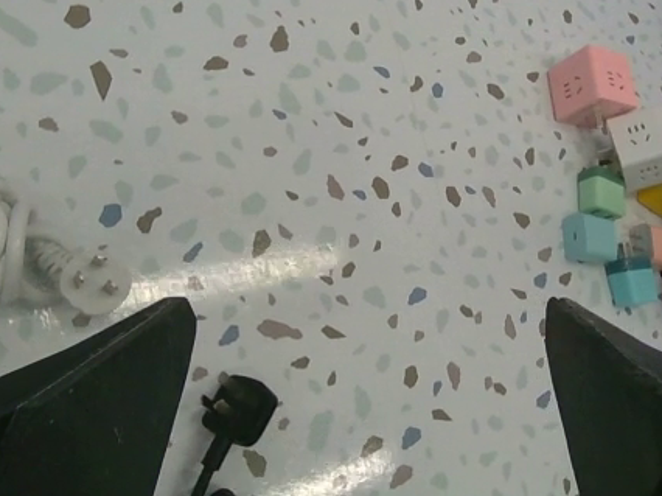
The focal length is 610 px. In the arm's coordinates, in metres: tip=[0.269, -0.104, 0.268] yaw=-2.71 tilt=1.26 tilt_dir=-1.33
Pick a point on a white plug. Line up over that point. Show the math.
White plug: pixel (97, 280)
Spot straight below the gripper: (161, 383)
Offset right in the picture ≈ -0.045 m
Offset up in the picture ≈ 0.048 m
Picture right, in the arm's axes = (cos(yaw), sin(yaw)) = (cos(-2.71), sin(-2.71)) = (-0.908, -0.418)
Picture up, in the arm's axes = (-sin(yaw), cos(yaw)) = (0.418, -0.908)
Move = offset right × picture right + offset up × picture up = -0.045 × (-0.908, -0.418) + 0.048 × (0.418, -0.908) = (0.061, -0.025) m
Goal = tip + move = (0.269, -0.104) + (0.061, -0.025) = (0.330, -0.129) m
Distance to move = √(0.061² + (-0.025)²) = 0.066 m
Lined up to begin with (within 0.02 m)? 0.066 ≥ 0.02, so no
